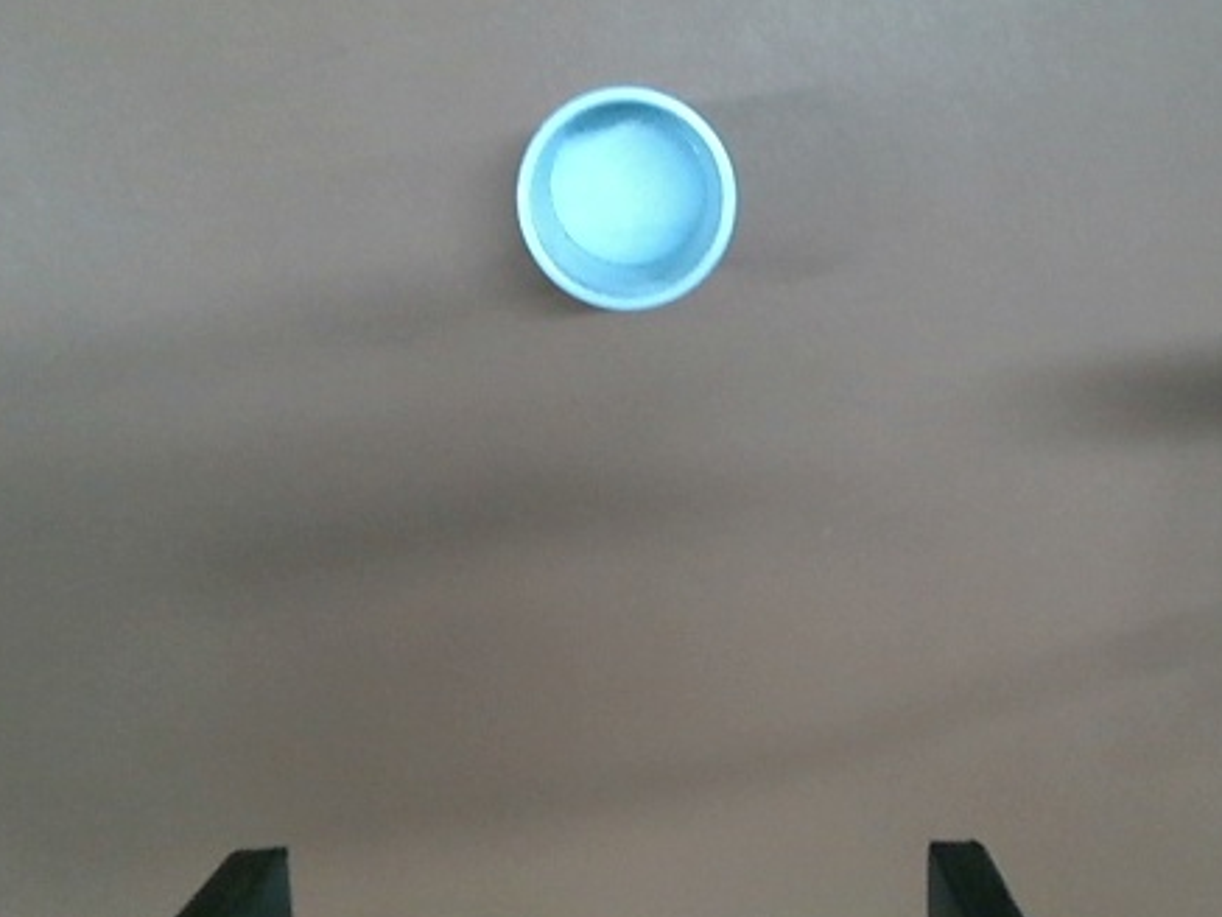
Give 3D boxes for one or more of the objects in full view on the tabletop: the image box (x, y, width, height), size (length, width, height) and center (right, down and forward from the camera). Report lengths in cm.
light blue bowl: [517, 87, 221, 223]; [9.1, 8.9, 8.3]; [0.9, -12.0, 49.9] cm

